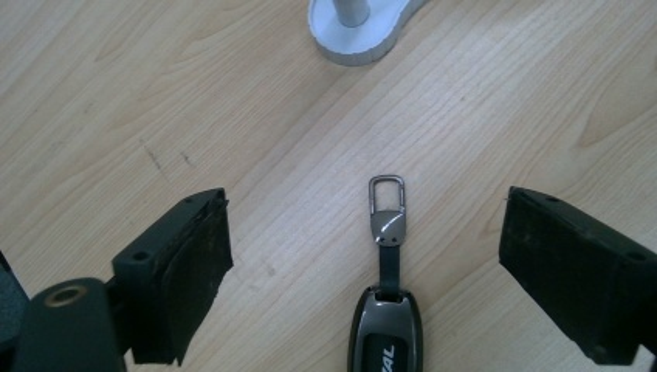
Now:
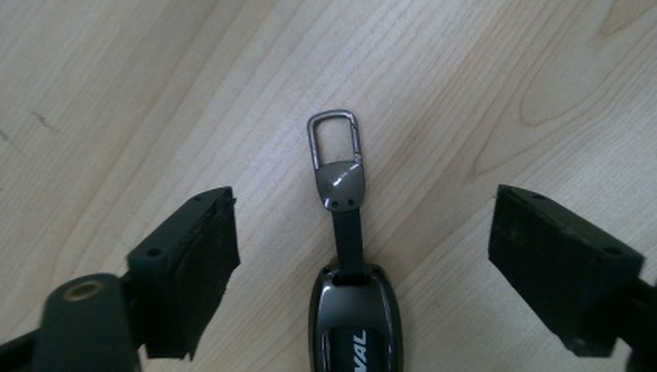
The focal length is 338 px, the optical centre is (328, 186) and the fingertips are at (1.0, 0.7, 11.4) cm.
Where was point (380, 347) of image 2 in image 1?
[405, 353]
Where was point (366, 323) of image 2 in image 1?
[395, 332]
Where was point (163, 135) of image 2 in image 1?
[265, 178]
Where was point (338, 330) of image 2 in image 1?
[372, 342]
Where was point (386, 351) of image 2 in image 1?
[410, 353]
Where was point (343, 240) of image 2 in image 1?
[385, 267]
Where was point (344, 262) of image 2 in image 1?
[384, 283]
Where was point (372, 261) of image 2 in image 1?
[405, 288]
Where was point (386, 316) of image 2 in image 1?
[412, 329]
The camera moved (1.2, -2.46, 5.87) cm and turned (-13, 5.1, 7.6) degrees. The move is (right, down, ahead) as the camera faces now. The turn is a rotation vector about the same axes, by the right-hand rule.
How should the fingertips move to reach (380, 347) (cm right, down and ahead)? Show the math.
Match in image 1: (405, 353)
Lens distortion: small
With the camera's turn undone = (405, 353) rotated by (13, -5.1, -7.6) degrees = (384, 256)
Shift in y = 256 − 347 = -91 px
Pixels from centre = 256 − 186 = 70 px
Depth = (focal length × move down − pixels from centre × move ahead) / shift = (338 × (-2.46) − 70 × 5.87) / (-91) = (-831.48 − 410.9) / (-91) = -1242.38 / (-91) = 13.7 cm
Right of the camera = (x − centre x) × depth / focal length = (380 − 328) × 13.7 / 338 = 2.1 cm
Down from the camera = (y − centre y) × depth / focal length = (347 − 186) × 13.7 / 338 = 6.5 cm
Offset = (right, down, depth) − fingertips = (2.1, 6.5, 13.7) − (1.0, 0.7, 11.4) = (1.1, 5.8, 2.3) cm
Would the fingertips close on that exact spot? no
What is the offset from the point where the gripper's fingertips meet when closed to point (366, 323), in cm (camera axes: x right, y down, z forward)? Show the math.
Match in image 1: (395, 332)
Lens distortion: small
With the camera's turn undone = (395, 332) rotated by (13, -5.1, -7.6) degrees = (373, 239)
Shift in y = 239 − 323 = -84 px
Pixels from centre = 239 − 186 = 53 px
Depth = (focal length × move down − pixels from centre × move ahead) / shift = (338 × (-2.46) − 53 × 5.87) / (-84) = (-831.48 − 311.11) / (-84) = -1142.59 / (-84) = 13.6 cm
Right of the camera = (x − centre x) × depth / focal length = (366 − 328) × 13.6 / 338 = 1.5 cm
Down from the camera = (y − centre y) × depth / focal length = (323 − 186) × 13.6 / 338 = 5.5 cm
Offset = (right, down, depth) − fingertips = (1.5, 5.5, 13.6) − (1.0, 0.7, 11.4) = (0.5, 4.8, 2.2) cm
Would the fingertips close on that exact spot? no
